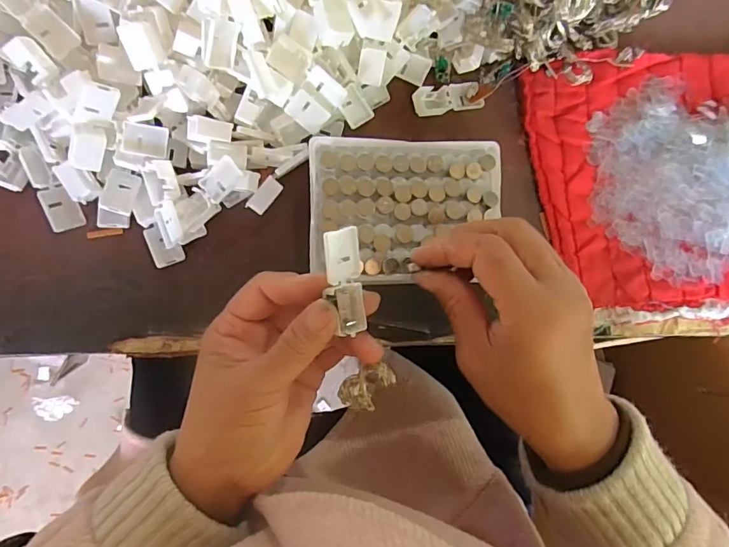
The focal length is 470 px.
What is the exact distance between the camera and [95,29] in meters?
0.30

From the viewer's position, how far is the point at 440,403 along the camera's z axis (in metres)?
0.41

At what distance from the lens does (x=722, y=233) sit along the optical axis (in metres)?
0.37

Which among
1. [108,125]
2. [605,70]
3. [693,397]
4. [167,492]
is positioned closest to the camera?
[167,492]

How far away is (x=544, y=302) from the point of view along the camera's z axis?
217 mm

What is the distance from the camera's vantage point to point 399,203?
0.31 metres

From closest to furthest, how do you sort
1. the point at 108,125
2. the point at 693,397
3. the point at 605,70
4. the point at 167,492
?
the point at 167,492 → the point at 108,125 → the point at 605,70 → the point at 693,397

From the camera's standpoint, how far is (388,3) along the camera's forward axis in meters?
0.30

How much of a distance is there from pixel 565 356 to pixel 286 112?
0.742 feet

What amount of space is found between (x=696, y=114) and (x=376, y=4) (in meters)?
0.28

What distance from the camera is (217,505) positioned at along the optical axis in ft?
0.80

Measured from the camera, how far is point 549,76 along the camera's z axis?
1.185 ft

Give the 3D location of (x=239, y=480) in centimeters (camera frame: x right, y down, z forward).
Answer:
(-6.5, 10.7, 24.5)

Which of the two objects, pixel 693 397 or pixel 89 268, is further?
pixel 693 397

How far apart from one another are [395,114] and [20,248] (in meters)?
0.27

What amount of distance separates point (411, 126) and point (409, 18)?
0.07 meters

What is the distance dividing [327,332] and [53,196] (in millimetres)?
210

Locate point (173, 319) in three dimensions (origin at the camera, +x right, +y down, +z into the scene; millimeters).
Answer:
(-129, 31, 320)

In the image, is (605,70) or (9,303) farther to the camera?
(605,70)

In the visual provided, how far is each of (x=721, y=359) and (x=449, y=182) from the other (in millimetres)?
737

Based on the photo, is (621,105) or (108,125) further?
(621,105)

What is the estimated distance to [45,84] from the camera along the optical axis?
0.956 ft

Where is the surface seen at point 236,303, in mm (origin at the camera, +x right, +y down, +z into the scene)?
(-70, 16, 259)
